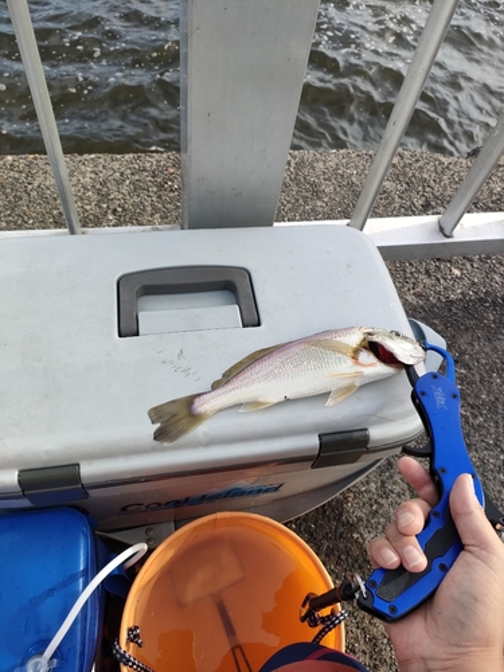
i need the depth for the silver fish seen at (292, 375)
Answer in m. Tell me briefly.
Answer:
0.641 m from the camera.
quick q: the cooler latch seen at (53, 485) farther from cam than the recessed handle grip?
Answer:
No.
Camera distance of the tool handle seen at (438, 523) (m)? Tell me briefly.
Answer:
Estimated at 0.602 m.
